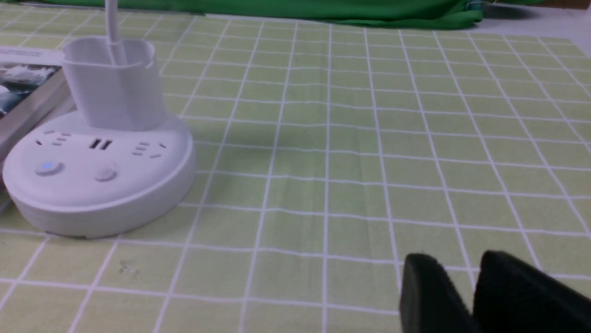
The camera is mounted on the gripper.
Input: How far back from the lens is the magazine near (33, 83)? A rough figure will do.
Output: 371 mm
